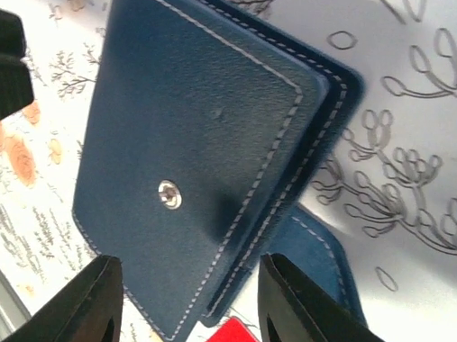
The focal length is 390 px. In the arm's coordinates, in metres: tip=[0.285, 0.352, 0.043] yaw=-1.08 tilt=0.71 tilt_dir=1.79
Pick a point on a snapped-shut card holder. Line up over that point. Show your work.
Snapped-shut card holder: at (223, 104)
Going straight down, the gripper lands at: (218, 258)
Gap right in the image ~ 0.001 m
Gap up in the image ~ 0.040 m
Image right, in the arm's axes = (cos(yaw), sin(yaw)) = (cos(-1.08), sin(-1.08)) = (0.471, -0.882)
Image up, in the arm's axes = (-sin(yaw), cos(yaw)) = (0.882, 0.471)
Move = gap right * image right + gap up * image up = 0.001 * (0.471, -0.882) + 0.040 * (0.882, 0.471) = (0.036, 0.018) m
Goal = tip + move = (0.285, 0.352) + (0.036, 0.018) = (0.321, 0.370) m
Distance to move = sqrt(0.036**2 + 0.018**2) = 0.040 m
Lined up before moving (within 0.02 m)? 0.040 >= 0.02, so no
